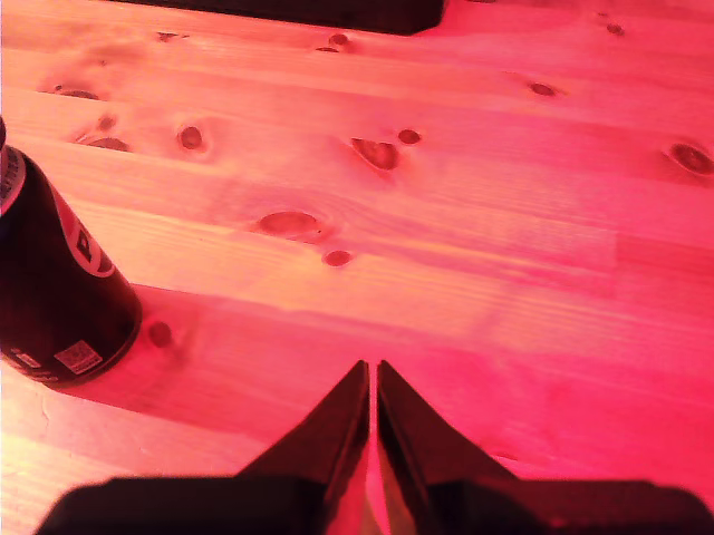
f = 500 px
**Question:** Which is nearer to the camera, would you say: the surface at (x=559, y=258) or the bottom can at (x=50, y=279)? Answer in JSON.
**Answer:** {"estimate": "bottom can at (x=50, y=279)"}

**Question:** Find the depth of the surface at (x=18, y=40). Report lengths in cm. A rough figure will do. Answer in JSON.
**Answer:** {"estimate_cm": 44}

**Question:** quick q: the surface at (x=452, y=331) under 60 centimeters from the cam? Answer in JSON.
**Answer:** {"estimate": true}

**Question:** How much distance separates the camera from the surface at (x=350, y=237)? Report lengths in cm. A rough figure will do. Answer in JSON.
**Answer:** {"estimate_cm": 30}

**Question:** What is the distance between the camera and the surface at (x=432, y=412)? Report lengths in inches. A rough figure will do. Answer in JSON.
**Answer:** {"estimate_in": 4}

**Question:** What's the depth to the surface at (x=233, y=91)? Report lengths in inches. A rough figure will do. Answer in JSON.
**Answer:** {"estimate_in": 15}

